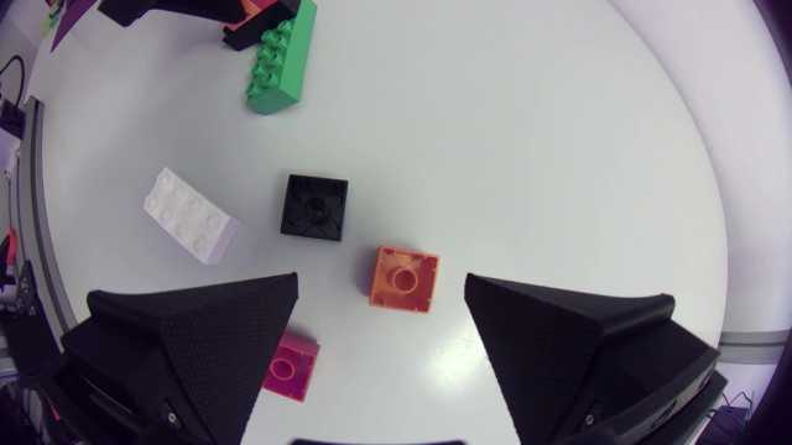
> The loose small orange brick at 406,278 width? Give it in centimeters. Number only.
3.2
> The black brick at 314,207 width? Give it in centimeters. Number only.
3.2
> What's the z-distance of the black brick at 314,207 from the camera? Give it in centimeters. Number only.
14.3
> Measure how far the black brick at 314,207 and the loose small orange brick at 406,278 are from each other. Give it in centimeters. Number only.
6.1
